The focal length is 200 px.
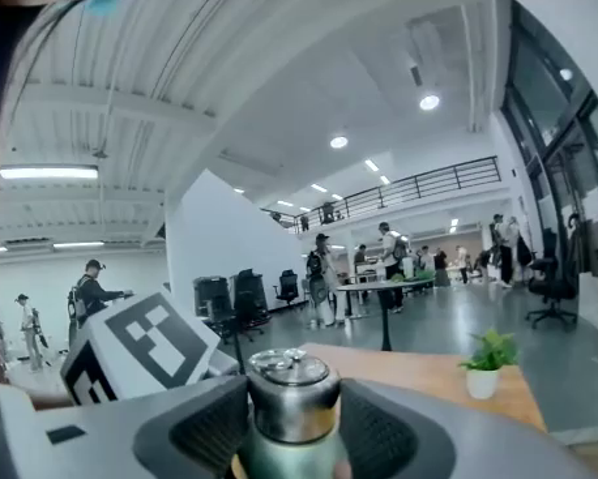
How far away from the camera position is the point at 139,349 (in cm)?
8.4

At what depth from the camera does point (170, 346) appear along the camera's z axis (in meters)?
0.100

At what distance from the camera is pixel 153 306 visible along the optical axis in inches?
4.49

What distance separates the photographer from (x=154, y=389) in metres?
0.073

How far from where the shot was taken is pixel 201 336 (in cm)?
12.4

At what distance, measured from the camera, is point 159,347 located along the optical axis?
0.310 ft

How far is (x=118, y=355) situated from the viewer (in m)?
0.073
